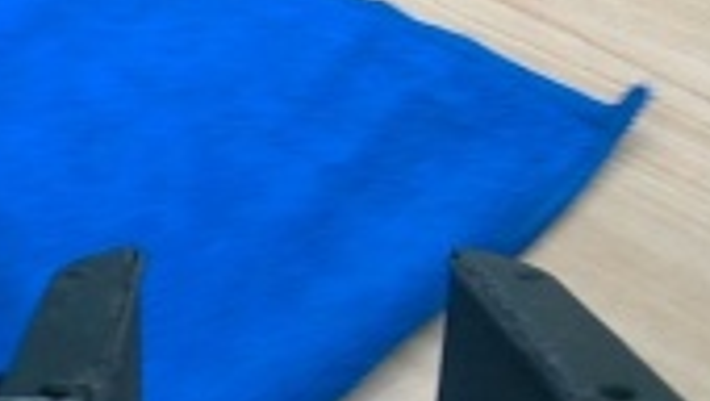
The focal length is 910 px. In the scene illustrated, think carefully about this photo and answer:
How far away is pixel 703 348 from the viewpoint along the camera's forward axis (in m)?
0.188

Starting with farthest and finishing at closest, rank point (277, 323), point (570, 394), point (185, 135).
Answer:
point (185, 135) → point (277, 323) → point (570, 394)

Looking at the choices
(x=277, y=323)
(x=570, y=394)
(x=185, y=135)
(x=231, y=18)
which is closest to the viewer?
(x=570, y=394)

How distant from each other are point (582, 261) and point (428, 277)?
33mm

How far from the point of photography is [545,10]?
0.802 ft

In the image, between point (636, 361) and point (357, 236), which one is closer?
point (636, 361)

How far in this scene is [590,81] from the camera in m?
0.230

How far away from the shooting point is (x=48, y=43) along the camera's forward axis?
0.735 feet

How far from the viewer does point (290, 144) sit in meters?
0.209

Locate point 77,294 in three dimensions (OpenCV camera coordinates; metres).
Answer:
(-0.028, 0.009, 0.087)

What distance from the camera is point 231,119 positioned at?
0.697 feet

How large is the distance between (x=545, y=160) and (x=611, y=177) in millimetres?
15

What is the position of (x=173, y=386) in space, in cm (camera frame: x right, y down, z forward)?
(-3.5, 3.6, 17.0)

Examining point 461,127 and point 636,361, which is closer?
point 636,361

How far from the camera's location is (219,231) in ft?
0.632

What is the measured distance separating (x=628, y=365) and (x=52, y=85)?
0.566 feet

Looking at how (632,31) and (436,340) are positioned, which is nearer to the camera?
(436,340)

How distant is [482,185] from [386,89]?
3.5 cm

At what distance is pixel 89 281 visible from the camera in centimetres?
9.0

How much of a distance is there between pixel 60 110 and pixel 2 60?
0.080 feet

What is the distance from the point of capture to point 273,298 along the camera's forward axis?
184 mm

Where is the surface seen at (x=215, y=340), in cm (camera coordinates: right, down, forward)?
(-2.8, 2.8, 17.7)

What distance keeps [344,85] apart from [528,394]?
0.148 meters
